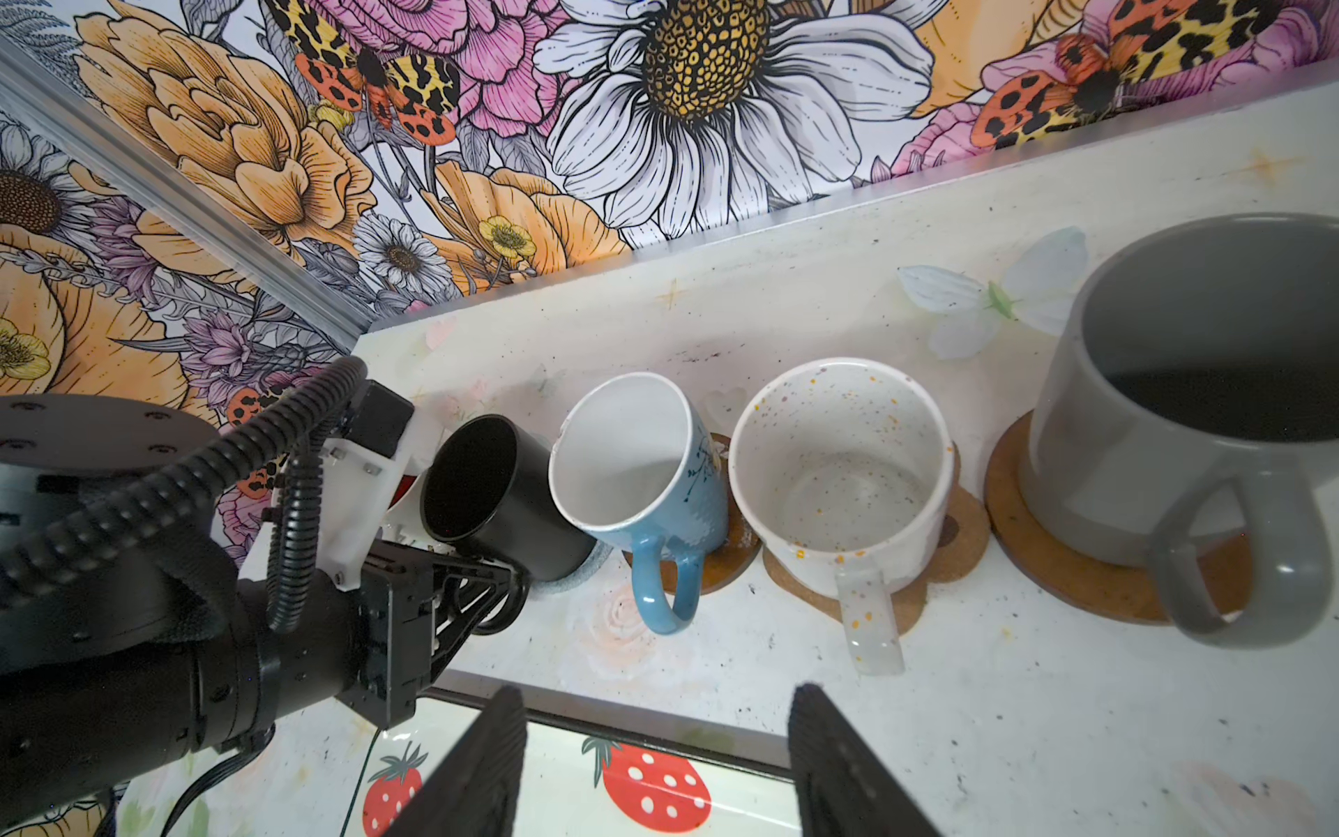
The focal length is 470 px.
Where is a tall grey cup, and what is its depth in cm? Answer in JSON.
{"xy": [1183, 443], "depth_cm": 13.4}
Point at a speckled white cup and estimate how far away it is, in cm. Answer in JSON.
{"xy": [839, 443], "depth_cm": 26.8}
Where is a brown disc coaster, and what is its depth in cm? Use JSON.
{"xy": [1104, 588], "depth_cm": 21.5}
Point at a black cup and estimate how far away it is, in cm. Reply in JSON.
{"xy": [481, 466], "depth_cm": 33.3}
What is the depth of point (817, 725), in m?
0.079
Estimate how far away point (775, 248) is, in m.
0.411
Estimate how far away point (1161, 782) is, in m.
0.189
